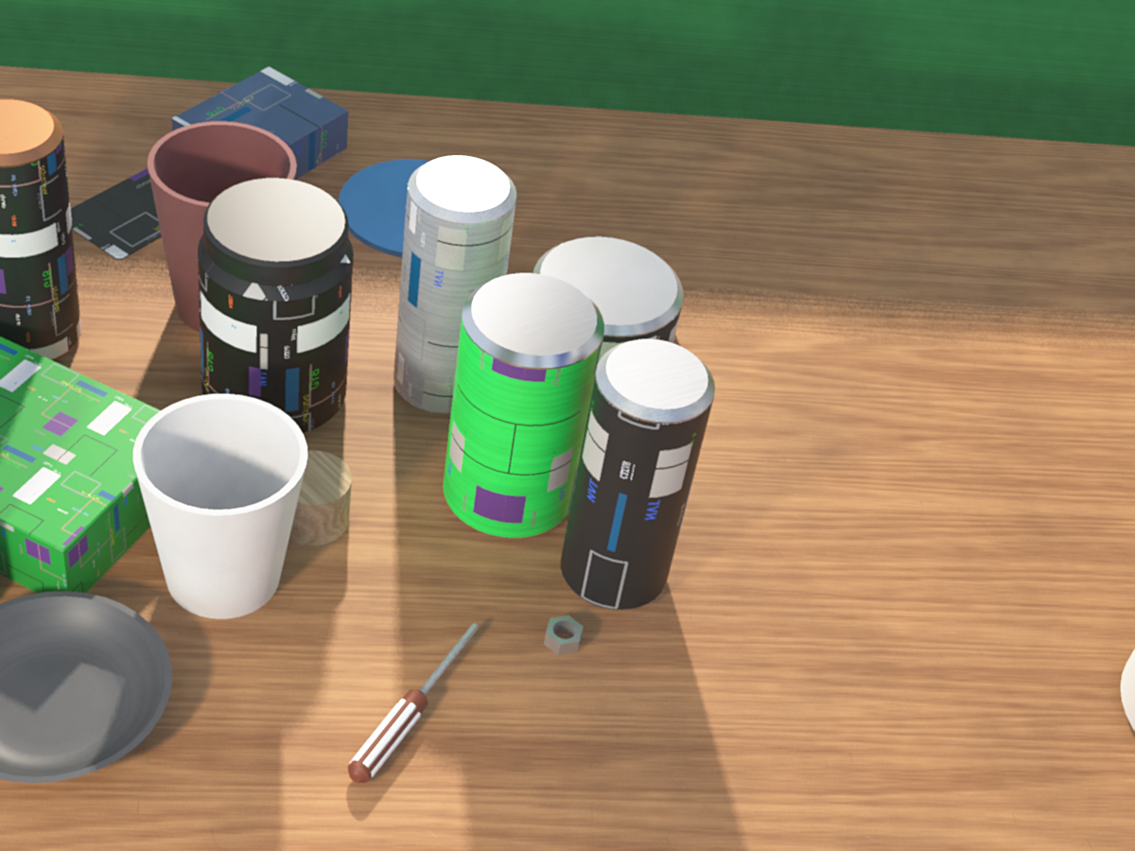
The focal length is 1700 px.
The nut at [563, 627] has a depth from the camera of 31.6 inches.
The distance between the lens and the can at [446, 269] is 32.6 inches.
The direct distance between the bowl at [76, 685] and the cylinder at [322, 500] works out to 5.5 inches.
The bowl at [76, 685] has a depth from the camera of 29.2 inches.
Comparing the surface at [367, 293] and the cylinder at [322, 500], the smaller distance from the camera belongs to the cylinder at [322, 500].
From where the picture was taken, the surface at [922, 223] is about 42.6 inches away.
In camera coordinates, the surface at [225, 193] has a depth of 32.4 inches.
From the lens, the surface at [448, 658] is about 30.5 inches away.
